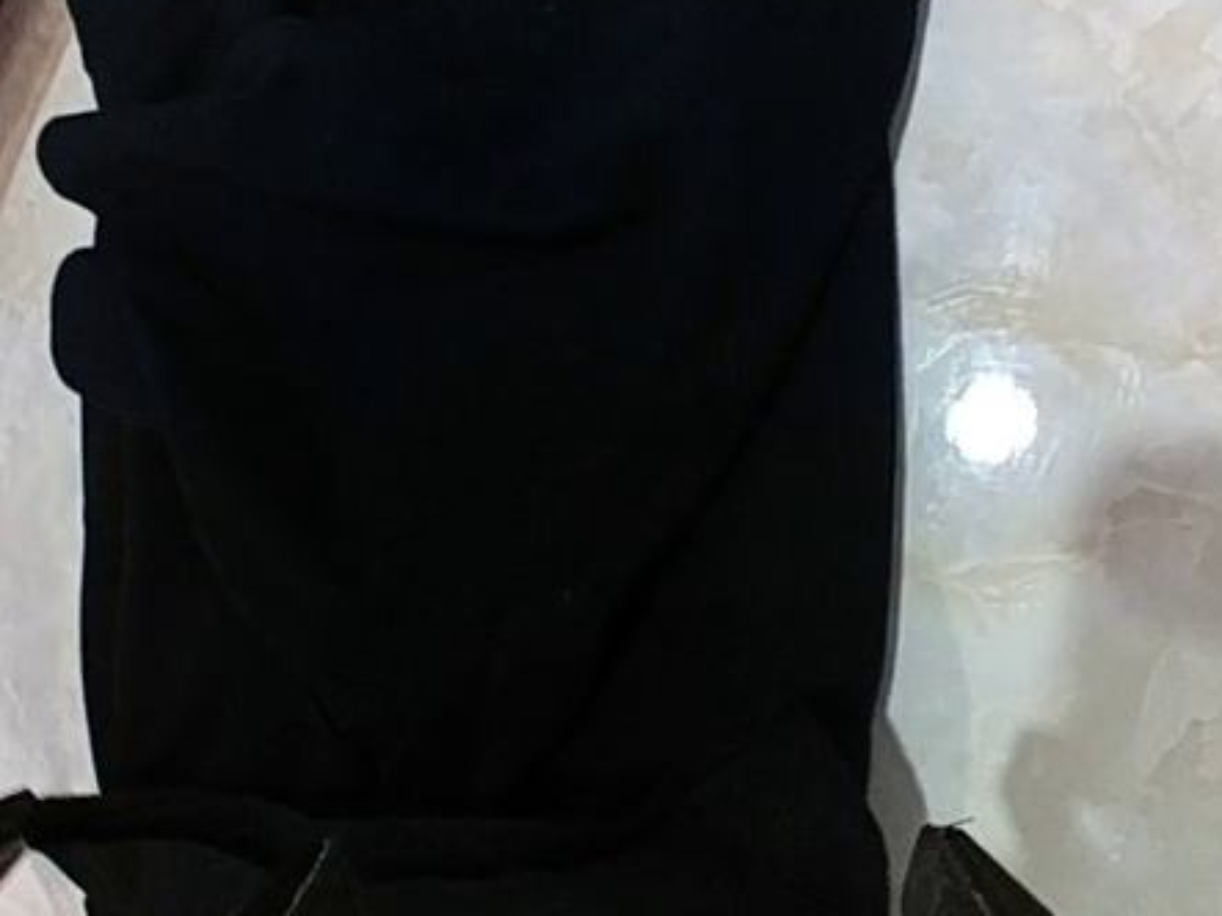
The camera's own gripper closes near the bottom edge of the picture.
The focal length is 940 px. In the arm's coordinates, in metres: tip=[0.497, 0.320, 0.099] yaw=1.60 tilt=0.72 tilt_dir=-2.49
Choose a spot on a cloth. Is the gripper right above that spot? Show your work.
Cloth: at (481, 310)
Spot straight below the gripper: (826, 742)
Offset right in the picture ≈ -0.064 m
Offset up in the picture ≈ 0.085 m
Picture right, in the arm's axes = (cos(yaw), sin(yaw)) = (cos(1.60), sin(1.60)) = (-0.029, 1.000)
Picture up, in the arm's axes = (-sin(yaw), cos(yaw)) = (-1.000, -0.029)
Move = offset right * picture right + offset up * picture up = -0.064 * (-0.029, 1.000) + 0.085 * (-1.000, -0.029) = (-0.083, -0.066) m
Goal = tip + move = (0.497, 0.320) + (-0.083, -0.066) = (0.414, 0.254) m
Length of the move = sqrt((-0.083)^2 + (-0.066)^2) = 0.106 m
Lined up (within 0.02 m)? 0.106 >= 0.02, so no
